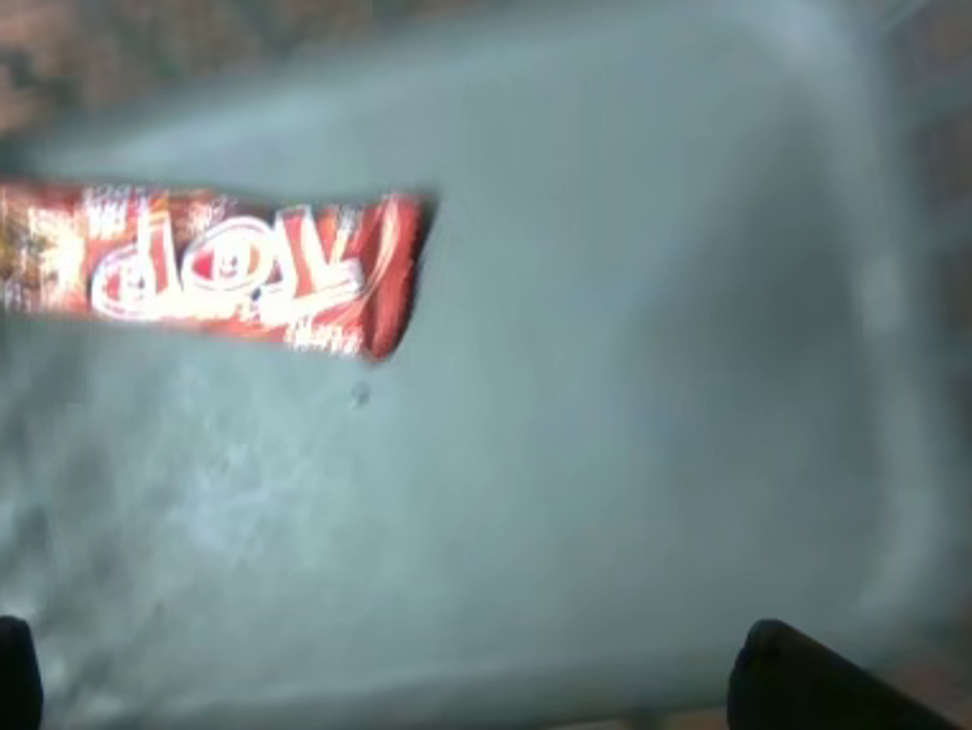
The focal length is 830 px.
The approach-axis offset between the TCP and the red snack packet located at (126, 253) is 19 cm.
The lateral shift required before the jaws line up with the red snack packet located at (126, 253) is 8 cm left.
